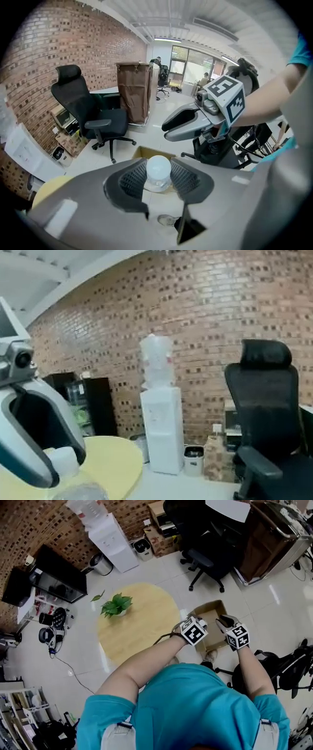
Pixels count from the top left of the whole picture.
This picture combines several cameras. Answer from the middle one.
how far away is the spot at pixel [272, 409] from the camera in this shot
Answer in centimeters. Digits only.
68.2

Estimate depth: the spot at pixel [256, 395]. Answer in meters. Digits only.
0.724

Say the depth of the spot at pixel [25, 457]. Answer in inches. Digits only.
3.1

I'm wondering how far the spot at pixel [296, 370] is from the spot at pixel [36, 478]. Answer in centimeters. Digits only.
106.9

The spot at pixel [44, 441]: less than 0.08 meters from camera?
No

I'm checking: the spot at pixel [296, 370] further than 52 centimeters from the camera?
Yes

